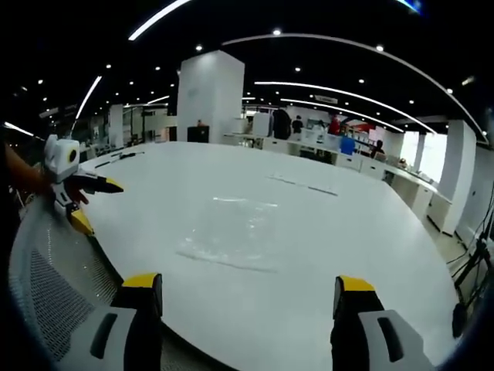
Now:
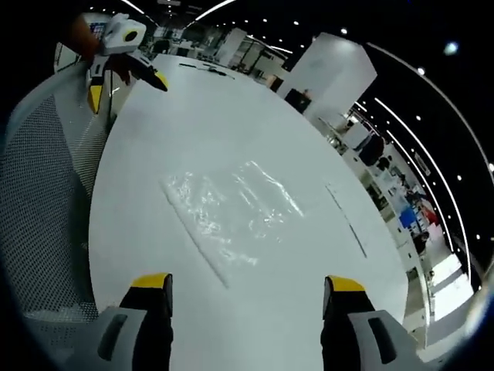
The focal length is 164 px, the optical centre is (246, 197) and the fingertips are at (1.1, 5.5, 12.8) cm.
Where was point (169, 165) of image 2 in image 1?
[170, 236]
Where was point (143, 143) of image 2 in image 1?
[138, 237]
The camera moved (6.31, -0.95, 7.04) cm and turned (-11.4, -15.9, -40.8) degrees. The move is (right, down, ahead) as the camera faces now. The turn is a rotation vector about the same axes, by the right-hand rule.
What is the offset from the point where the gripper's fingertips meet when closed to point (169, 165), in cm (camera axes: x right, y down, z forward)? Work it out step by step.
Same point in image 1: (170, 236)
Lens distortion: small
With the camera's turn undone = (170, 236) rotated by (11.4, 15.9, 40.8) degrees = (221, 164)
Shift in x = 221 - 169 = 52 px
Pixels from centre = 221 - 246 = -25 px
Depth = (focal length * move right - pixels from centre * move ahead) / shift = (164 * 6.31 - (-25) * 7.04) / 52 = (1034.84 - (-176)) / 52 = 1210.84 / 52 = 23.3 cm
Right of the camera: about -12.1 cm
Down from the camera: about -5.1 cm
Offset = (right, down, depth) - fingertips = (-12.1, -5.1, 23.3) - (1.1, 5.5, 12.8) = (-13.2, -10.6, 10.5) cm
If I closed now, would that point be between the fingertips? no
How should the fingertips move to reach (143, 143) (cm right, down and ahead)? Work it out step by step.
Same point in image 1: (138, 237)
Lens distortion: significant, but it mostly cancels in the depth
With the camera's turn undone = (138, 237) rotated by (11.4, 15.9, 40.8) degrees = (201, 147)
Shift in x = 201 - 143 = 58 px
Pixels from centre = 201 - 246 = -45 px
Depth = (focal length * move right - pixels from centre * move ahead) / shift = (164 * 6.31 - (-45) * 7.04) / 58 = (1034.84 - (-316.8)) / 58 = 1351.64 / 58 = 23.3 cm
Right of the camera: about -18.1 cm
Down from the camera: about -9.5 cm
Offset = (right, down, depth) - fingertips = (-18.1, -9.5, 23.3) - (1.1, 5.5, 12.8) = (-19.2, -15.0, 10.5) cm
If I closed now, would that point be between the fingertips? no
